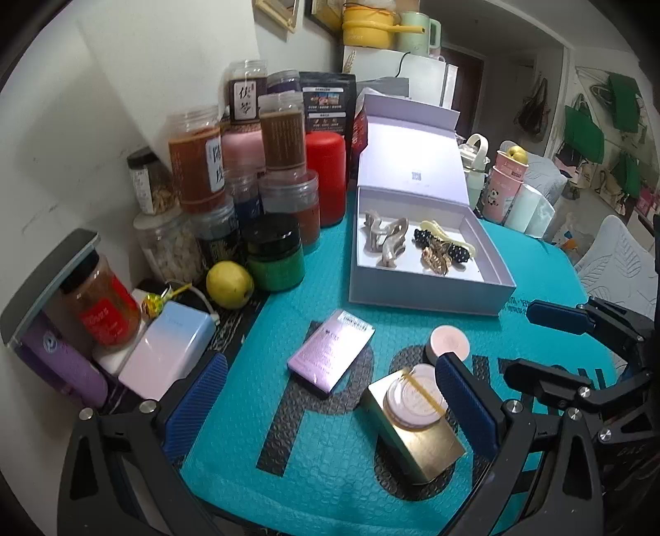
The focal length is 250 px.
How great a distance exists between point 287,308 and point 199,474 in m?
0.214

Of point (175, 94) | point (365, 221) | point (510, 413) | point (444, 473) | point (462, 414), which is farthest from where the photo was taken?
point (365, 221)

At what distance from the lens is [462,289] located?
0.280 m

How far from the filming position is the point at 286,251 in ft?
0.943

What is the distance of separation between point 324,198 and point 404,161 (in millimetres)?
195

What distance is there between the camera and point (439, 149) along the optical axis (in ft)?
1.496

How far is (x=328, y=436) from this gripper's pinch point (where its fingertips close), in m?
0.121

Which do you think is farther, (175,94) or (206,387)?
(175,94)

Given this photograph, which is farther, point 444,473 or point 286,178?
point 286,178

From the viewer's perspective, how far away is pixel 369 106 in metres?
0.467

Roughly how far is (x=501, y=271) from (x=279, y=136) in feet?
1.166

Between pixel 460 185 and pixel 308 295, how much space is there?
37.3 centimetres

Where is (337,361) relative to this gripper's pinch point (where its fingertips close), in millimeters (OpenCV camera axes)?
(9, 45, 105)

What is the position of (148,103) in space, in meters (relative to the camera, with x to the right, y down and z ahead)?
(-0.181, -0.177, 0.158)

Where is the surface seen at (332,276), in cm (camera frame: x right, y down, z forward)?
(0.5, -0.5, 34.5)

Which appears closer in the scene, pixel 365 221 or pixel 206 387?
pixel 206 387

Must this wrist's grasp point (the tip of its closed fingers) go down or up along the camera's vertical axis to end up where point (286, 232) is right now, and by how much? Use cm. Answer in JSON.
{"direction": "up", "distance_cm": 8.8}

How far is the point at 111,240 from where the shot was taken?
222mm

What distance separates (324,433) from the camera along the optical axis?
19.5cm

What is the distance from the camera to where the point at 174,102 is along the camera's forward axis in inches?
7.47

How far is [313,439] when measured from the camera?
0.623 ft

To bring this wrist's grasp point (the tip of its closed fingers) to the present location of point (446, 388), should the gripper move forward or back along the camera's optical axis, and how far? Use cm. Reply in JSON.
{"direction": "back", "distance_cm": 3.4}

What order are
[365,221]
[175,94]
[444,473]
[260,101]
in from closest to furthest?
1. [444,473]
2. [175,94]
3. [260,101]
4. [365,221]

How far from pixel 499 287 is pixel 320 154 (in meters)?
0.310

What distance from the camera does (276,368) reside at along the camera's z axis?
0.792 ft

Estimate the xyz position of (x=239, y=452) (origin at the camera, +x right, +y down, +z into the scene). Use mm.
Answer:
(-79, 152, 175)

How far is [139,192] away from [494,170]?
68.4cm
